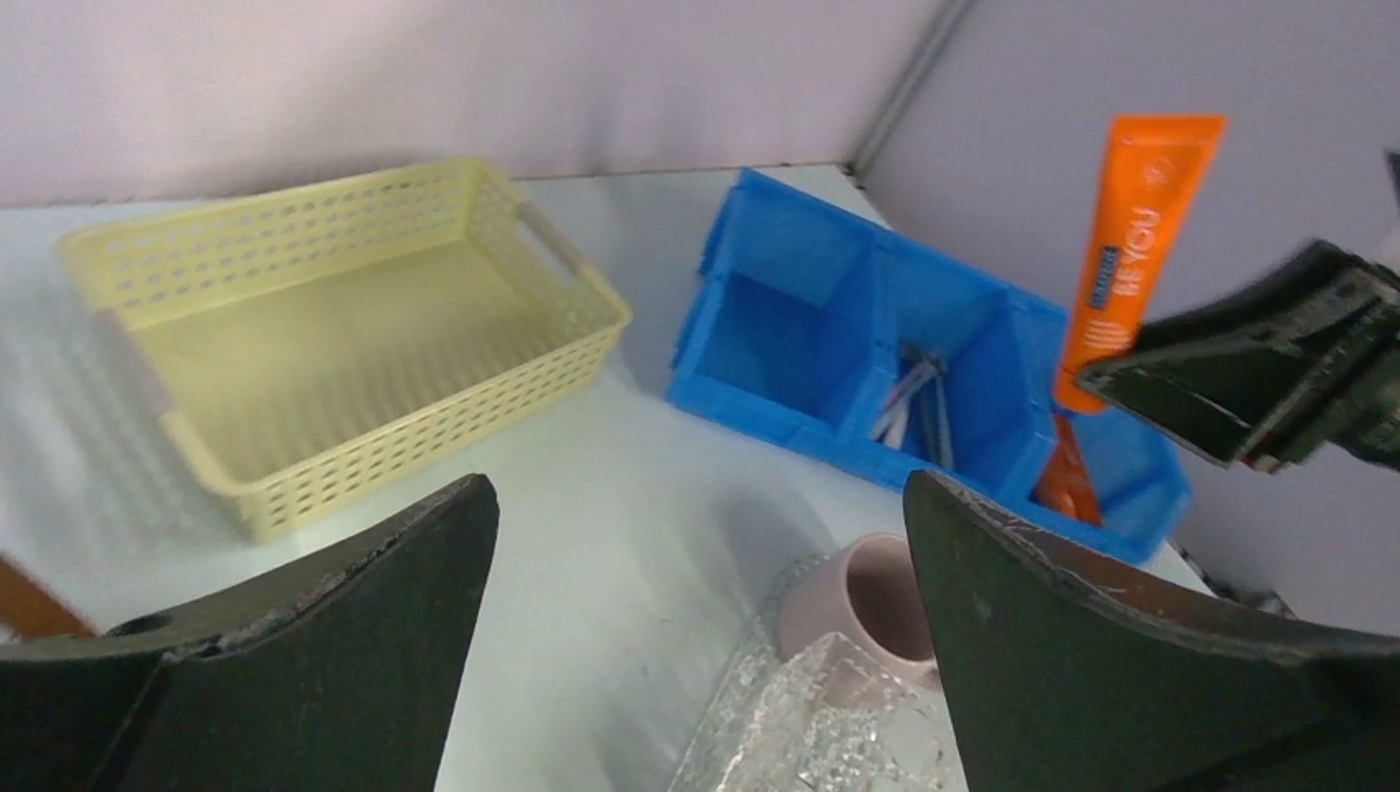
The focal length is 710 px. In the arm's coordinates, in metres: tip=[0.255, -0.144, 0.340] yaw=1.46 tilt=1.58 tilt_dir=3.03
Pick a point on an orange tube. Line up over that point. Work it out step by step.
Orange tube: pixel (1159, 152)
Going straight down, the gripper lands: below the picture
Offset right in the picture ≈ 0.199 m
Offset up in the picture ≈ 0.194 m
Picture right, in the arm's axes = (cos(yaw), sin(yaw)) = (cos(1.46), sin(1.46)) = (0.111, 0.994)
Picture up, in the arm's axes = (-sin(yaw), cos(yaw)) = (-0.994, 0.111)
Move = offset right · picture right + offset up · picture up = 0.199 · (0.111, 0.994) + 0.194 · (-0.994, 0.111) = (-0.171, 0.219) m
Goal = tip + move = (0.255, -0.144) + (-0.171, 0.219) = (0.084, 0.075) m
Distance to move = √((-0.171)² + 0.219²) = 0.278 m
Lined up to begin with (within 0.02 m)? 0.278 ≥ 0.02, so no
